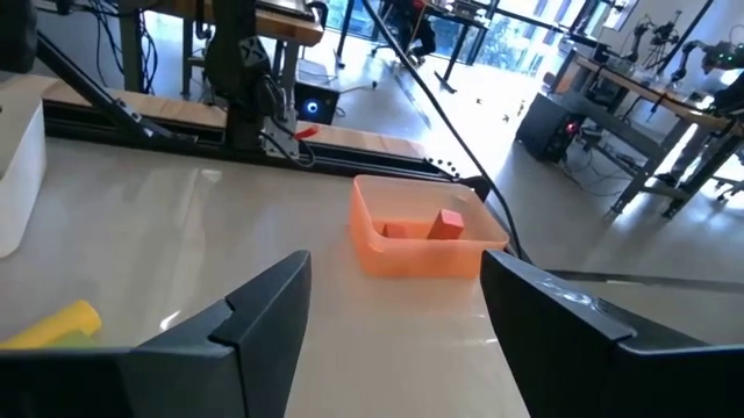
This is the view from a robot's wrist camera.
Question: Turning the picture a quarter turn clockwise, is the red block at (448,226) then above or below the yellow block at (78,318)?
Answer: Below.

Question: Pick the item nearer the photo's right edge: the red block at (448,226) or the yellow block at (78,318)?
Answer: The red block.

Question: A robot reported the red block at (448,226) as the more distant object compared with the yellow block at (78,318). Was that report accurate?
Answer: Yes.

